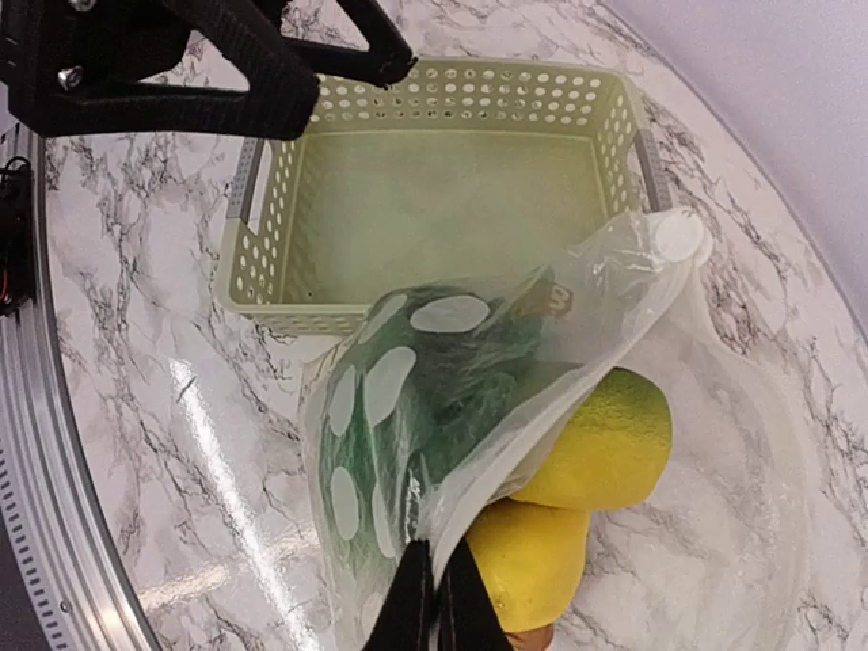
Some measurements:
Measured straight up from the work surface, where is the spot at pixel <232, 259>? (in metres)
0.086 m
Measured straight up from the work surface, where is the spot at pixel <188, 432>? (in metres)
0.000 m
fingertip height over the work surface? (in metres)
0.227 m
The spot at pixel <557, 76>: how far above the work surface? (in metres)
0.072 m
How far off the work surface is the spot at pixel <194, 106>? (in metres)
0.263 m
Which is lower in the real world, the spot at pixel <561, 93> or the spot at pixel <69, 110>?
The spot at pixel <561, 93>
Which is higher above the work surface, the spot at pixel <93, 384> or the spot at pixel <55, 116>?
The spot at pixel <55, 116>
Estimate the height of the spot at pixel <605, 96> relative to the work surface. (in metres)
0.057 m
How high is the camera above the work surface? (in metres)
0.331 m
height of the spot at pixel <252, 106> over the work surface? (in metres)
0.261 m
